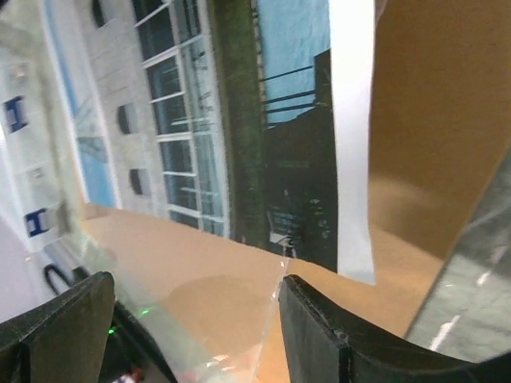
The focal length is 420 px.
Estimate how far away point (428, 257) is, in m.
0.154
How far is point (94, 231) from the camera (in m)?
0.407
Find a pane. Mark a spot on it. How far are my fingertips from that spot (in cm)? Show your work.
Where the fingertips would meet: pixel (196, 281), depth ≈ 14.9 cm
Pane: pixel (164, 72), depth ≈ 20.1 cm
Forward = object depth − fingertip depth = 20.1 − 14.9 = 5.2 cm
Right of the fingertips ≈ -1.8 cm
Down from the fingertips ≈ -9.4 cm
Straight-line distance = √(forward² + right² + down²) = √(5.2² + (-1.8)² + (-9.4)²) = 10.9 cm
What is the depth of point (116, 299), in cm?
43.3
